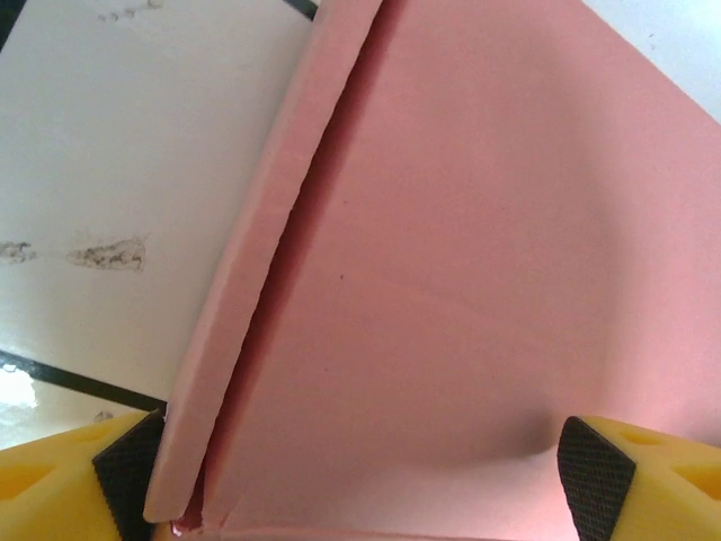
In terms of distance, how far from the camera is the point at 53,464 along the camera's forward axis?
0.069m

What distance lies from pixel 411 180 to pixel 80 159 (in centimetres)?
7.0

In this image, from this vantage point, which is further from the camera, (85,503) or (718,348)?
(718,348)

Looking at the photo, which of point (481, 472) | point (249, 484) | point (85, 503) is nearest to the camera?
point (85, 503)

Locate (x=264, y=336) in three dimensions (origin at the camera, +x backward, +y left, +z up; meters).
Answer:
(-0.089, 0.019, -0.013)

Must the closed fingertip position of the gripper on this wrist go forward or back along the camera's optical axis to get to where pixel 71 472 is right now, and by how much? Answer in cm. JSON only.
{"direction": "back", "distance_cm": 2.8}

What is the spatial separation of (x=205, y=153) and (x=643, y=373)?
0.135 meters

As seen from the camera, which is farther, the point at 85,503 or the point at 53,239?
the point at 53,239

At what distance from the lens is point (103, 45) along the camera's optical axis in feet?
0.295

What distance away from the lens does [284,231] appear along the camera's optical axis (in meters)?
0.088

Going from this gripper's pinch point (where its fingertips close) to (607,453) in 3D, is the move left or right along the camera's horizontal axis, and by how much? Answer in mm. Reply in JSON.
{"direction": "right", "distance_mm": 42}

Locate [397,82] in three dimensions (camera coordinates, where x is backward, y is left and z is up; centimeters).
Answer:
(-9.6, -0.8, 4.1)

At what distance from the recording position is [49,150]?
0.090 meters

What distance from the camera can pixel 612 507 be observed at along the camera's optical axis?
0.248 feet

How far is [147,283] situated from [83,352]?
2.1 cm

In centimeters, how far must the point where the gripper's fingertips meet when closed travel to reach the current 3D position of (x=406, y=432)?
1.2

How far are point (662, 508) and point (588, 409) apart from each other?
6.2cm

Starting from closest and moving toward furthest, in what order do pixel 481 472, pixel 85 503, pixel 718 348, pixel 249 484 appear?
1. pixel 85 503
2. pixel 249 484
3. pixel 481 472
4. pixel 718 348

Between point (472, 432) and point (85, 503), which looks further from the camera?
point (472, 432)

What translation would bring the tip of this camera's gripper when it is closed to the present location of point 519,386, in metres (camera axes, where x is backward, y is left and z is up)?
(-0.018, -0.039, 0.006)

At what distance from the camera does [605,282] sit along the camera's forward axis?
0.121 m

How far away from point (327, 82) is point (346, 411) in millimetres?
68

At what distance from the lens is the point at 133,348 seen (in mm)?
103

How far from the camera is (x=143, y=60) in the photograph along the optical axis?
0.305ft

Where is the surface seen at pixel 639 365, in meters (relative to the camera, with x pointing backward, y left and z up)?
(-0.129, -0.082, -0.027)

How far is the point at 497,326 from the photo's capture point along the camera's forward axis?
0.107 metres

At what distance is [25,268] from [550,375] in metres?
0.125
